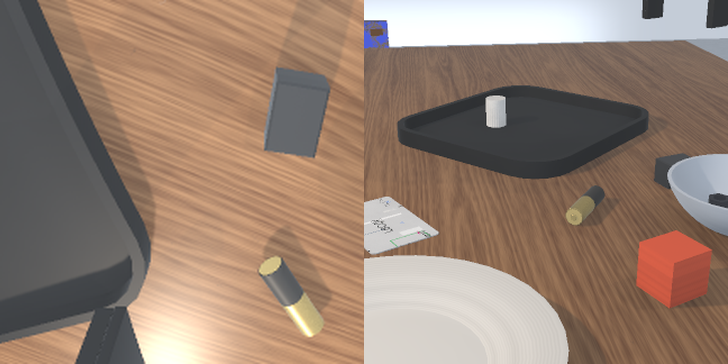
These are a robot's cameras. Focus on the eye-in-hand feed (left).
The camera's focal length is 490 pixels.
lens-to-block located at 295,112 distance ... 19 centimeters
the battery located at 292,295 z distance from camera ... 24 centimeters
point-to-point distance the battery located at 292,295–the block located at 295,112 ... 10 centimeters
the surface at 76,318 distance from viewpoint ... 26 centimeters
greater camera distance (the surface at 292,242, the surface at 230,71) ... The surface at 292,242
